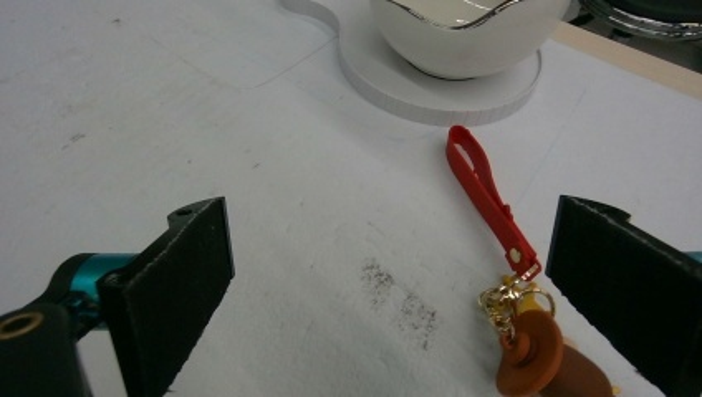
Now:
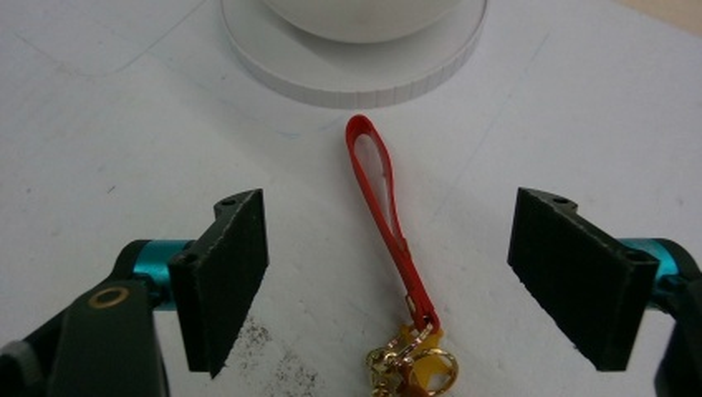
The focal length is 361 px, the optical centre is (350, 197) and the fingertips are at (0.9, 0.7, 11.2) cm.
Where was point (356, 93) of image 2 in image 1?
[452, 112]
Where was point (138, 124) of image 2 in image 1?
[275, 123]
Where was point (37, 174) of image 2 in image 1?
[196, 151]
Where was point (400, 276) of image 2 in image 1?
[498, 241]
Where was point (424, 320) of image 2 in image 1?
[529, 263]
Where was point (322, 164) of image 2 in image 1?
[424, 161]
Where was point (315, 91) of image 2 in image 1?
[420, 108]
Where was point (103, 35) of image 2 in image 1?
[245, 62]
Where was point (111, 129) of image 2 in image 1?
[254, 125]
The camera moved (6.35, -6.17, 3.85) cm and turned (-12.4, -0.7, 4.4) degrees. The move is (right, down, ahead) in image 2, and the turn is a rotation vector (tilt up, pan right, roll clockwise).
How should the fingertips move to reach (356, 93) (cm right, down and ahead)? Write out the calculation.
Match in image 1: (452, 112)
Lens distortion: small
With the camera's turn undone = (452, 112) rotated by (12.4, 0.7, -4.4) degrees = (455, 14)
Disparity in x = 455 - 356 = 99 px
Pixels from centre = 455 - 350 = 105 px
Depth = (focal length × move right - pixels from centre × move ahead) / disparity = (361 × 6.35 - 105 × 3.85) / 99 = (2292.35 - 404.25) / 99 = 1888.1 / 99 = 19.1 cm
Right of the camera = (x - centre x) × depth / focal length = (356 - 350) × 19.1 / 361 = 0.3 cm
Down from the camera = (y - centre y) × depth / focal length = (93 - 197) × 19.1 / 361 = -5.5 cm
Offset = (right, down, depth) - fingertips = (0.3, -5.5, 19.1) - (0.9, 0.7, 11.2) = (-0.6, -6.2, 7.9) cm
Is that point where the fingertips would close? no
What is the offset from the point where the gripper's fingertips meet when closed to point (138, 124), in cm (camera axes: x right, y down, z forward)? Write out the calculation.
Match in image 1: (275, 123)
Lens distortion: small
With the camera's turn undone = (275, 123) rotated by (12.4, 0.7, -4.4) degrees = (266, 43)
Disparity in x = 266 - 138 = 128 px
Pixels from centre = 266 - 350 = -84 px
Depth = (focal length × move right - pixels from centre × move ahead) / disparity = (361 × 6.35 - (-84) × 3.85) / 128 = (2292.35 - (-323.4)) / 128 = 2615.75 / 128 = 20.4 cm
Right of the camera = (x - centre x) × depth / focal length = (138 - 350) × 20.4 / 361 = -12.0 cm
Down from the camera = (y - centre y) × depth / focal length = (124 - 197) × 20.4 / 361 = -4.1 cm
Offset = (right, down, depth) - fingertips = (-12.0, -4.1, 20.4) - (0.9, 0.7, 11.2) = (-12.9, -4.8, 9.2) cm
Is that point where the fingertips would close? no
